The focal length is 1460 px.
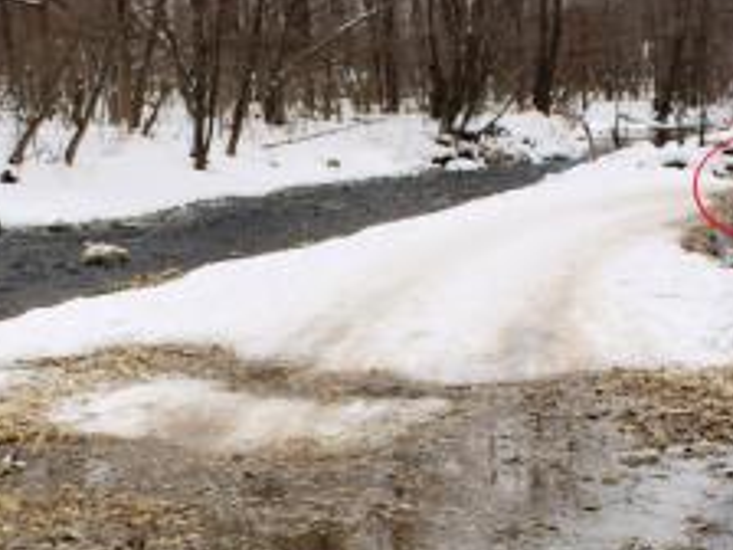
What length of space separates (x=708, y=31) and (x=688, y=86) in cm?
432

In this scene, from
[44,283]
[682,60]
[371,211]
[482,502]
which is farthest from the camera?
[682,60]

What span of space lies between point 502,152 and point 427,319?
84.5 feet

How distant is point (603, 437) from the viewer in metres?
9.37

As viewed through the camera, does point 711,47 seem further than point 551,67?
Yes

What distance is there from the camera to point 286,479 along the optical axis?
8.49m

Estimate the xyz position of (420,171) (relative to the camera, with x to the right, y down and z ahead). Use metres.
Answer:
(1.20, -2.30, 33.06)

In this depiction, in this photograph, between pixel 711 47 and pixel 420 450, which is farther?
pixel 711 47

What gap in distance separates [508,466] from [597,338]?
131 inches

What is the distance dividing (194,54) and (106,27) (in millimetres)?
1808

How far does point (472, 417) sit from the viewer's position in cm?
983

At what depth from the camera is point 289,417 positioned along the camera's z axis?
9.80 m

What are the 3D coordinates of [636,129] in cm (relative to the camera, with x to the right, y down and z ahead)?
(870, -467, 4779)

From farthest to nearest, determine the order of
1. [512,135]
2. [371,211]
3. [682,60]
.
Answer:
[682,60] > [512,135] > [371,211]

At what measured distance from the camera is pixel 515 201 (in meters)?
21.1

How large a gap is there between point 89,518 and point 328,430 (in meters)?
2.18

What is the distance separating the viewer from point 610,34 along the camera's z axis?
54311 mm

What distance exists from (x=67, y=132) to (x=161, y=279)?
627 inches

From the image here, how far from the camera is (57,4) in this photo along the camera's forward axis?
26.6 m

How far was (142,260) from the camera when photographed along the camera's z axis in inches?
710

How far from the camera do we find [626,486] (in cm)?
839

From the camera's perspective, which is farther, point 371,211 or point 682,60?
point 682,60

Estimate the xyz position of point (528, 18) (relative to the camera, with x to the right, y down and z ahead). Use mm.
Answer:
(5108, -8094, 46941)
